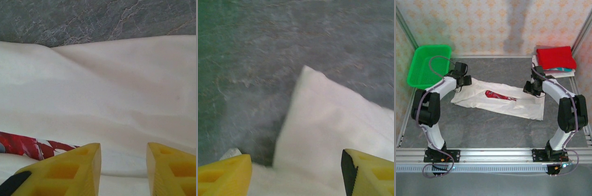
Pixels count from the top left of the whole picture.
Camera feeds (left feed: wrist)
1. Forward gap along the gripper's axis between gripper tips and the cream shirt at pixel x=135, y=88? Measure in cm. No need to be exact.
6
